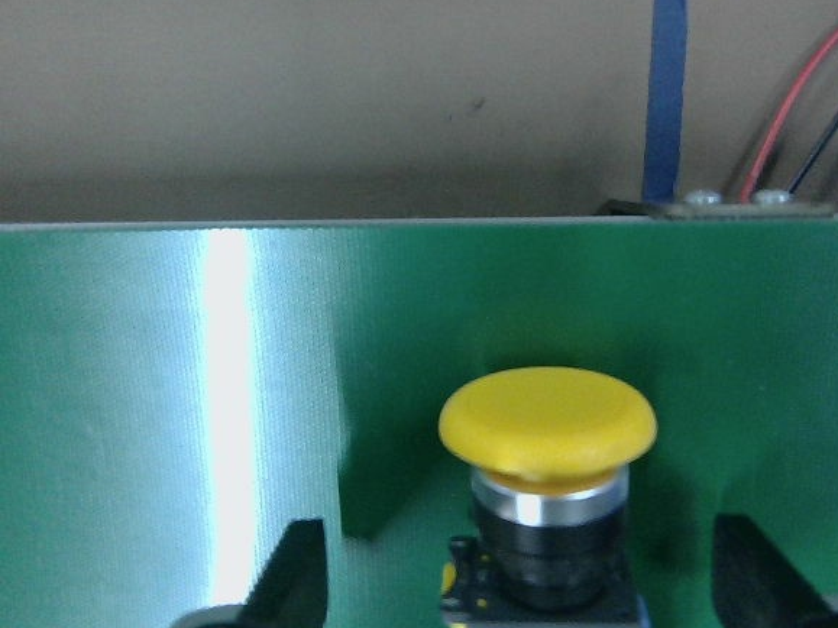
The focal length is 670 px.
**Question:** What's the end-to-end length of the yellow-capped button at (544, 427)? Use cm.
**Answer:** ~4.0 centimetres.

